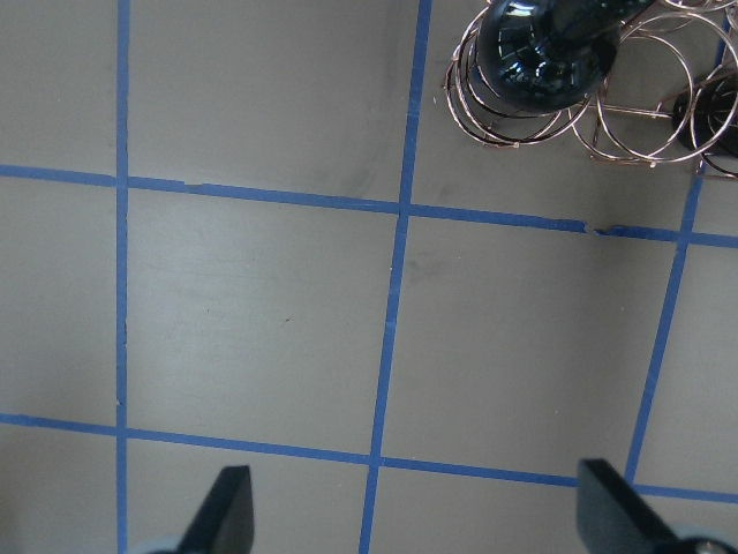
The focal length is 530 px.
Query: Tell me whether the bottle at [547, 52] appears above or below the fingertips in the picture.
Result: above
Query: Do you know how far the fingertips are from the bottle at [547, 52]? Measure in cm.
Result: 20.4 centimeters
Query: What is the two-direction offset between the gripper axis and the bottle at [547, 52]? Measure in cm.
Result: 7.2 centimeters right, 15.7 centimeters up
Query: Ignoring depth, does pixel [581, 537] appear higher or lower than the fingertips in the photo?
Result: lower
